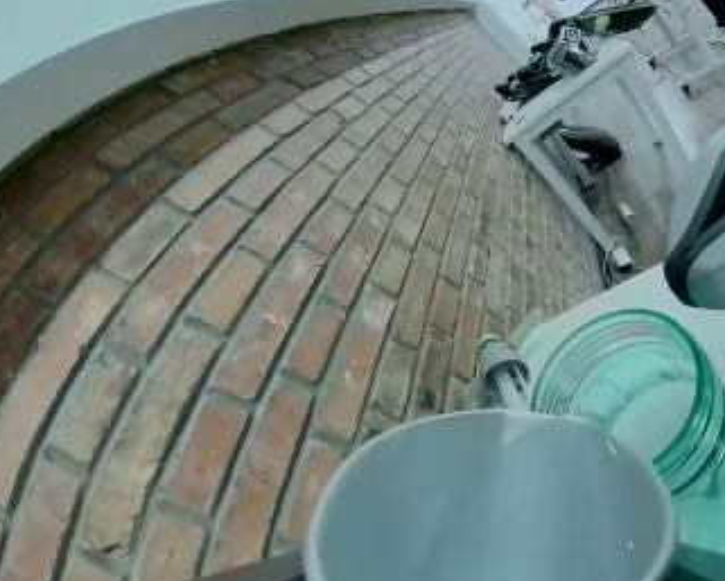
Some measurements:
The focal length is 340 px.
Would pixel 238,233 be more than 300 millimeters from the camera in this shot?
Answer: Yes.
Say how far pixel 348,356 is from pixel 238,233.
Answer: 216 millimeters.
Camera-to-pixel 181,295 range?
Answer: 400 millimeters.
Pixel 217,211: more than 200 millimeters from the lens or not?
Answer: Yes.
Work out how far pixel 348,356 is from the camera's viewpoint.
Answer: 457 millimeters.
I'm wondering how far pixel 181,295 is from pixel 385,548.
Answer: 388 millimeters.
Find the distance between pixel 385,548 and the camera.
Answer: 77 millimeters.
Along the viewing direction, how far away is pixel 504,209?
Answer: 988 millimeters.
